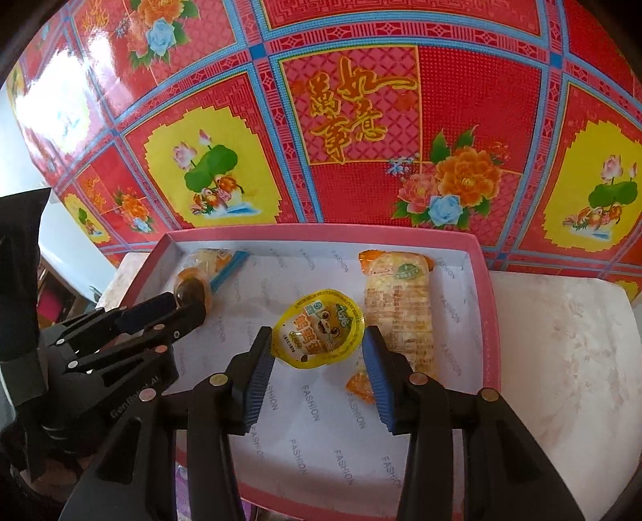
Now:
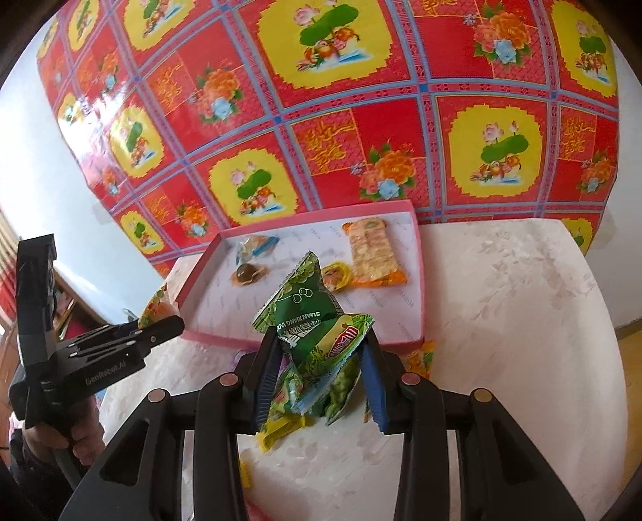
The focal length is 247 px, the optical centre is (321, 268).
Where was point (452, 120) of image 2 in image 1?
[577, 130]
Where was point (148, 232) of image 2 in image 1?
[91, 220]
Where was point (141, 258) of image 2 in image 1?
[92, 246]
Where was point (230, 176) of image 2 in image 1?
[174, 155]
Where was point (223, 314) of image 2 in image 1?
hidden
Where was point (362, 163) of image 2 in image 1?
[414, 158]
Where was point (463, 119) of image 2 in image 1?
[589, 135]
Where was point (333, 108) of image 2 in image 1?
[380, 38]
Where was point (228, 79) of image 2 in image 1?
out of view
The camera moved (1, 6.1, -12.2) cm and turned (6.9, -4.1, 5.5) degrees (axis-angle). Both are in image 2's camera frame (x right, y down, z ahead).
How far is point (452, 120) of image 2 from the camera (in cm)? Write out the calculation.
Same point in image 1: (577, 130)
Lens distortion: too large to triangulate
Estimated depth ≈ 18.1 cm
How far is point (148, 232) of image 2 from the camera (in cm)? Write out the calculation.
Same point in image 1: (91, 220)
Lens distortion: too large to triangulate
Estimated depth ≈ 39.0 cm
